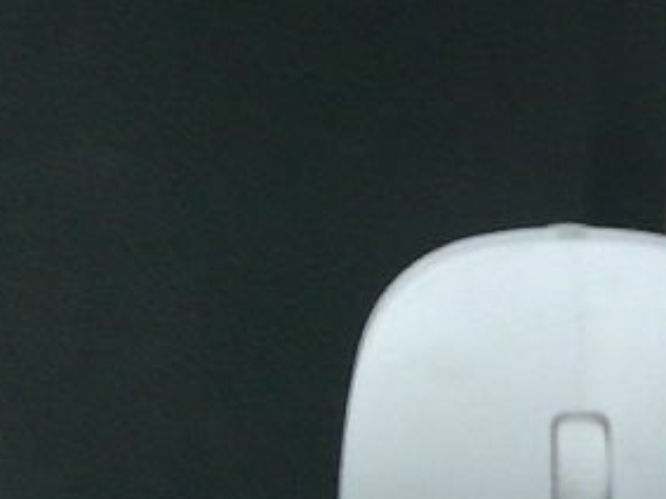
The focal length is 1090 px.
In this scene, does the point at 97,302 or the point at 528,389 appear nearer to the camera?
the point at 528,389

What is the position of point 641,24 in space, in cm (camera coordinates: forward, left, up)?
(19.7, -5.7, 4.2)

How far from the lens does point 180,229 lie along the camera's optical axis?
21.0cm

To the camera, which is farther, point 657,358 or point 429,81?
point 429,81

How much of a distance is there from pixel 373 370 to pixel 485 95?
0.083 meters

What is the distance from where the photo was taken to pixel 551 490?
13.2 cm

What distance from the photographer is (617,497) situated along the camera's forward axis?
131 millimetres

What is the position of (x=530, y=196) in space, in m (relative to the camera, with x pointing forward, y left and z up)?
(0.203, -0.037, 0.010)

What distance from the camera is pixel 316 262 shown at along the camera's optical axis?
0.685 ft

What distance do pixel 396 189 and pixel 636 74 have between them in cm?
5.0

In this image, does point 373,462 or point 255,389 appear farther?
point 255,389

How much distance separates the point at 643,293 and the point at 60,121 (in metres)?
0.121

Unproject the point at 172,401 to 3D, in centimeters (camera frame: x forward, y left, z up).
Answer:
(21.6, 3.0, -2.9)

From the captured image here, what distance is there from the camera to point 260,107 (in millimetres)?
205

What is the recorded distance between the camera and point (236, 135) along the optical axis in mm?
206

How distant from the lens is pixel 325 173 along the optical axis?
0.206 m

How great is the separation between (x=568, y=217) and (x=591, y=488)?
8.2cm

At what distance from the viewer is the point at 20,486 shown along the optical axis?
22.1 cm

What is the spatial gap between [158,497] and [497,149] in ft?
0.310

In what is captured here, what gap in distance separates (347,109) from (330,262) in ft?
0.095

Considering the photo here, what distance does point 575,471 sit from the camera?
0.131 metres
